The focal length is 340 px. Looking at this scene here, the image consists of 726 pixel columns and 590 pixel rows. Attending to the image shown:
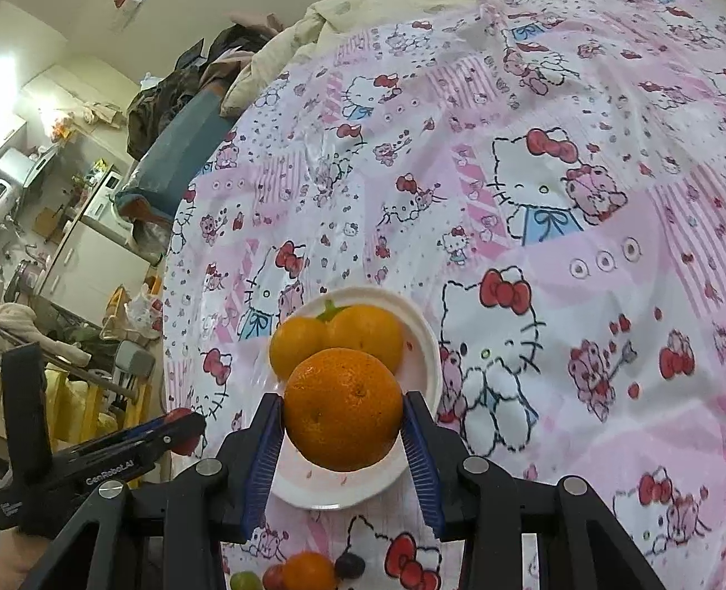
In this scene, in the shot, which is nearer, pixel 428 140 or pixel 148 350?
pixel 428 140

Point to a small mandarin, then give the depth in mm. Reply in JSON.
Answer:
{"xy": [309, 575], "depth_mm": 188}

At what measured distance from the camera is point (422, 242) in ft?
1.02

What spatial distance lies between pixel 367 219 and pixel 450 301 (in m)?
0.14

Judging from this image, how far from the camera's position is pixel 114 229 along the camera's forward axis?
2.13 meters

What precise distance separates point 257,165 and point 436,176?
34.2 centimetres

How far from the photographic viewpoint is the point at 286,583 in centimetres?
18.8

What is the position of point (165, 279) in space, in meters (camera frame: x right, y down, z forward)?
(-0.326, -0.030, 0.502)

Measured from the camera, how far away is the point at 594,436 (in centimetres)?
16.6

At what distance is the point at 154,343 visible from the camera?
1.81m

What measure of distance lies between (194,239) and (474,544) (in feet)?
1.87

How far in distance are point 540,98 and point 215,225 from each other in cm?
50.4

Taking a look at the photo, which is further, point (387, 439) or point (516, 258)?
point (516, 258)

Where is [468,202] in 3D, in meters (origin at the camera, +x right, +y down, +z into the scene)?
(0.098, -0.086, 0.300)

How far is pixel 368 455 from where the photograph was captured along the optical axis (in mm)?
107

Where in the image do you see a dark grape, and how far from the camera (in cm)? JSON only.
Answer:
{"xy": [349, 566], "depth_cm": 19.6}

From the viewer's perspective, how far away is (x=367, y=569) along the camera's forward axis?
7.69 inches

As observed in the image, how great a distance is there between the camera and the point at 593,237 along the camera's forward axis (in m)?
0.21

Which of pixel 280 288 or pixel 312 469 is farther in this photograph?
pixel 280 288
